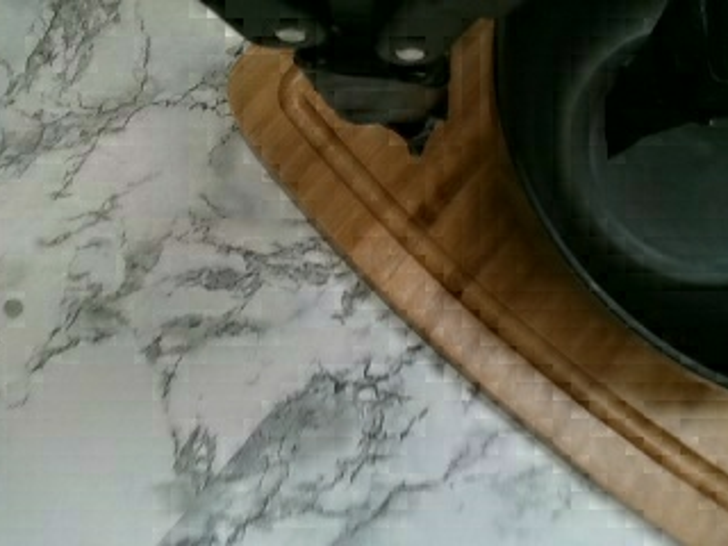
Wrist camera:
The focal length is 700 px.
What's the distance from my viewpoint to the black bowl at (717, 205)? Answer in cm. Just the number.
23.3
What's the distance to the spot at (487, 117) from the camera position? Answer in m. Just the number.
0.236
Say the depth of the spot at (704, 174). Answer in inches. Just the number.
9.2
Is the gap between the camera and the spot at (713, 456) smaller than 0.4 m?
yes
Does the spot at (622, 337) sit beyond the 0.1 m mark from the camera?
yes
